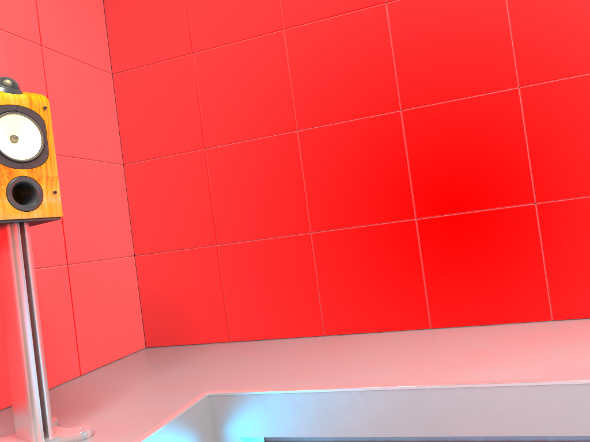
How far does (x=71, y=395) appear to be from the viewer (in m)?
1.97

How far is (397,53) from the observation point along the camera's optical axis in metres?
2.32

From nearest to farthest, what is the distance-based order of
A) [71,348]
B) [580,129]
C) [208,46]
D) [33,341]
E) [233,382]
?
[33,341] < [233,382] < [580,129] < [71,348] < [208,46]

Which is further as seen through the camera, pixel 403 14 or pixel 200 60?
pixel 200 60

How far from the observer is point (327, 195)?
243 cm

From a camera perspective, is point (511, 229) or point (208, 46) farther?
point (208, 46)

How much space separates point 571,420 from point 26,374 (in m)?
1.52

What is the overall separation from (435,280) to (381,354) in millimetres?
505

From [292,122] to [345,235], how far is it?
23.8 inches

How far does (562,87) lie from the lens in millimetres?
2124

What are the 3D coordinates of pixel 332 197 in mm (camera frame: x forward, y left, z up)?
(2427, -179, 111)

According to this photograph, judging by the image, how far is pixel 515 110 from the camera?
7.15 feet

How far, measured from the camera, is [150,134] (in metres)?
2.72

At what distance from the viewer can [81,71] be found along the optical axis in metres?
2.55

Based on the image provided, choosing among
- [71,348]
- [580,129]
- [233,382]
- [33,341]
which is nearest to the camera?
[33,341]

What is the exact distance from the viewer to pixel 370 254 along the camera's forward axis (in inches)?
93.5

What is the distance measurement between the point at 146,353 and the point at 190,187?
34.6 inches

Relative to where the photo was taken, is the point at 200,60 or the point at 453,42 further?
the point at 200,60

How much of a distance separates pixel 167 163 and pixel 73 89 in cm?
57

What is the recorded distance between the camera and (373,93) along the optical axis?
236cm

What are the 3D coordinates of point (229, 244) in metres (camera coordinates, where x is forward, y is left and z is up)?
(2.59, 0.34, -0.12)

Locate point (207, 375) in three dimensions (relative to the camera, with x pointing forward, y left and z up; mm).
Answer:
(1996, 341, -604)

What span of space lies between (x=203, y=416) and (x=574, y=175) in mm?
1737
